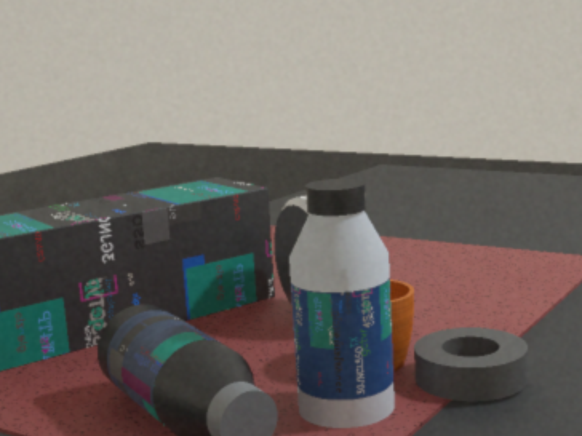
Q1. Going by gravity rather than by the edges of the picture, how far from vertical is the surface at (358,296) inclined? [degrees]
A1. 0°

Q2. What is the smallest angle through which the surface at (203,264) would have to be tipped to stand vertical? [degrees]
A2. 0°

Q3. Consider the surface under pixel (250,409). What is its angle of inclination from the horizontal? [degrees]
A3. 90°

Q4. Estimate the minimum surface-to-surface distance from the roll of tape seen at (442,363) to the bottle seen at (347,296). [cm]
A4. 2 cm

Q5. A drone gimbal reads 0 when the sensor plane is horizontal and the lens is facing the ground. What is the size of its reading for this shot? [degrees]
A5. 77°

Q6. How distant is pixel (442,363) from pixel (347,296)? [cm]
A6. 8 cm

